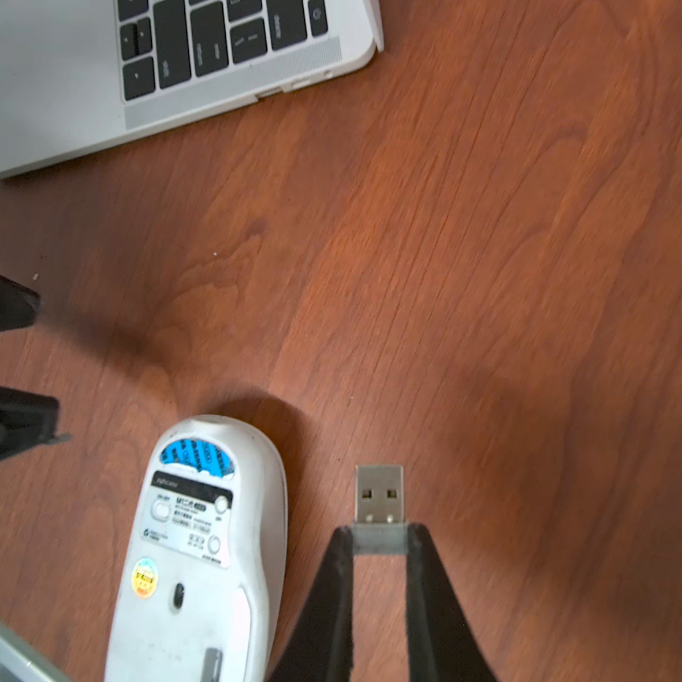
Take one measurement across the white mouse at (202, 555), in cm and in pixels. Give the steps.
True size ~ 5.8 cm
Opposite edges: (129, 543), (284, 569)
Size in the image = sqrt((284 - 129)**2 + (569 - 543)**2) = 157 px
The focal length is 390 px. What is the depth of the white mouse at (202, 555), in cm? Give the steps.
Distance = focal length * true size / size in the image = 390 * 5.8 / 157 = 14.4 cm
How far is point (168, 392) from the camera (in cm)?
17.7
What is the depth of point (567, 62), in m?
0.157
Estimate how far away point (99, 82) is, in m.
0.191
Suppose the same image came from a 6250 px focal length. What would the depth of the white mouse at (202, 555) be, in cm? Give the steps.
Distance = focal length * true size / size in the image = 6250 * 5.8 / 157 = 230.9 cm
